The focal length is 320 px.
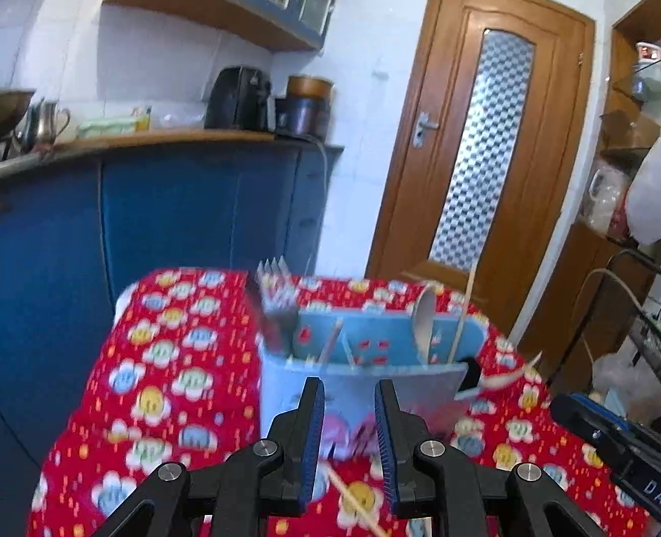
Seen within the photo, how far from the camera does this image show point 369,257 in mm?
1683

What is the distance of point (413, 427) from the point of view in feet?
0.276

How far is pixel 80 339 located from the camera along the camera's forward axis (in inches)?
20.61

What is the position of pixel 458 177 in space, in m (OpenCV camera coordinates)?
(0.604, -0.451, 1.393)

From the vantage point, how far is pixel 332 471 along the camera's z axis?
216 millimetres

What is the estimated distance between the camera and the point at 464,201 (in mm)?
1418

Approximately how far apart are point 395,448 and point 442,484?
0.020 meters

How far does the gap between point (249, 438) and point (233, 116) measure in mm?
1129

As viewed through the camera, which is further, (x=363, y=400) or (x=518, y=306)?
(x=518, y=306)

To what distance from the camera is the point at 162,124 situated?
0.895 m

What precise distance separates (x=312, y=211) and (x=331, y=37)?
990 millimetres

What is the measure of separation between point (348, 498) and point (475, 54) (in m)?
1.693

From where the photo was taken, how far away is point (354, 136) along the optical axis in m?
1.516

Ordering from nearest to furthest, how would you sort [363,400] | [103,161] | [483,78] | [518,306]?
[363,400]
[103,161]
[483,78]
[518,306]

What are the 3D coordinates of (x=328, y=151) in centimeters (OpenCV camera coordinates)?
(-1.8, -58.1, 148.8)

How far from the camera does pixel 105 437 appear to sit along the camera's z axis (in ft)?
0.632

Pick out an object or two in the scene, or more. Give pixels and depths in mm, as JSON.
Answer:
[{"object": "caddy", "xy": [359, 390], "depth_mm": 195}]

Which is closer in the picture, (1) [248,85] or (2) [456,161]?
(1) [248,85]
